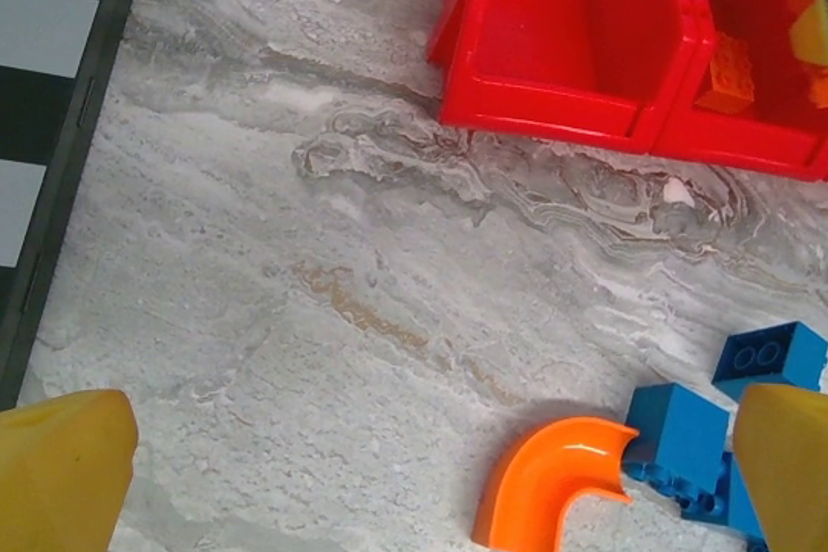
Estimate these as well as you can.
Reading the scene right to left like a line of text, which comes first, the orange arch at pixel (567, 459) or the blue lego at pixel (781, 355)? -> The blue lego
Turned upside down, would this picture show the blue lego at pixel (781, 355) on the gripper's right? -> No
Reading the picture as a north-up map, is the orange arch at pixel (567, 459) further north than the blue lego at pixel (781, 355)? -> No
